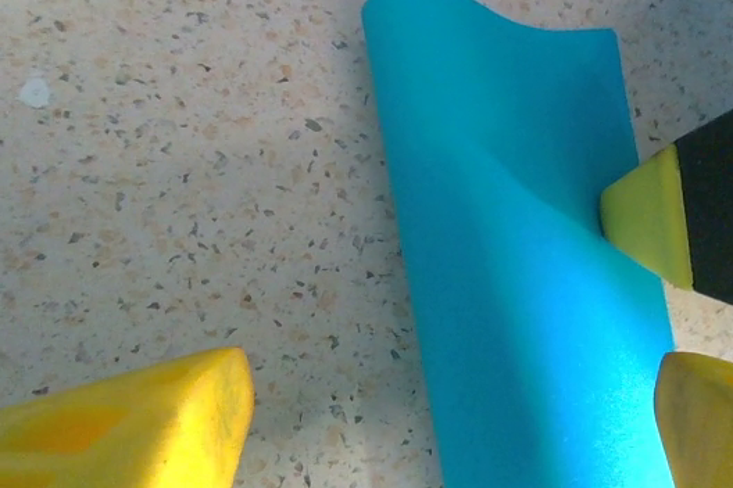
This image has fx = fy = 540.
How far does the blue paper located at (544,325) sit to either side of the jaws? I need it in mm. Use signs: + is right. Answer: 26
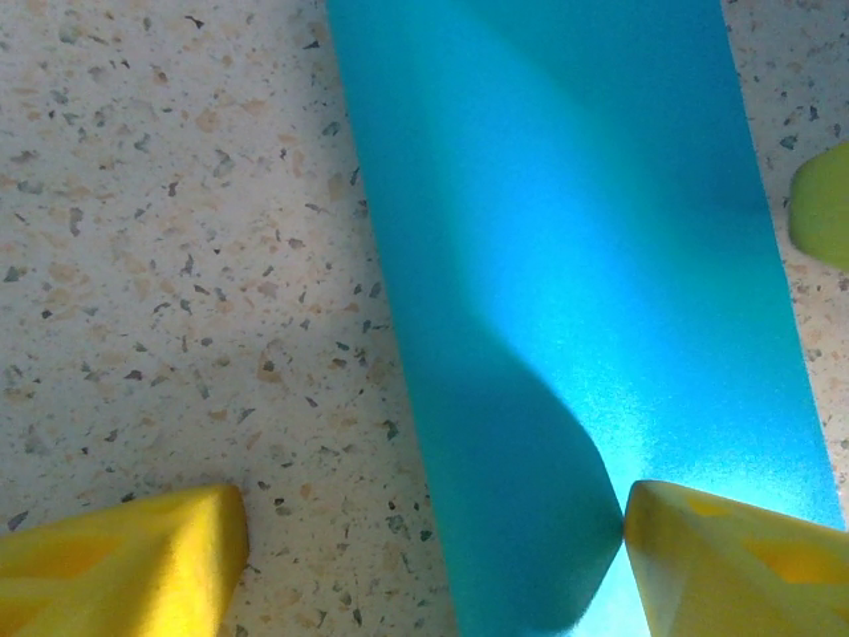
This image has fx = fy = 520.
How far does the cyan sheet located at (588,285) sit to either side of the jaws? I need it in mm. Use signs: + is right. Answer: 31
